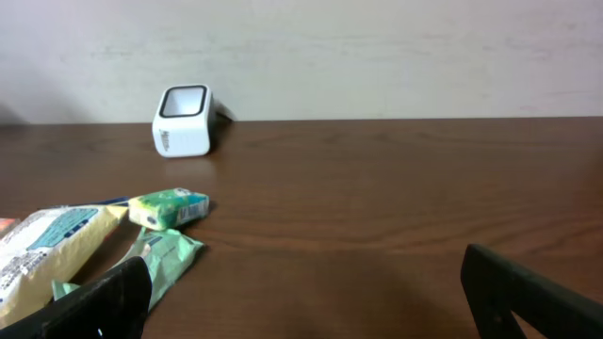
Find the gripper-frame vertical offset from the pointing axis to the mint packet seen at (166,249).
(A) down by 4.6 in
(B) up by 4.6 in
A

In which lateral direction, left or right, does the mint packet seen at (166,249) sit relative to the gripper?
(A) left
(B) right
A

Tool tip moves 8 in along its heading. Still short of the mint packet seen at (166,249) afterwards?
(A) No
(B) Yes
A

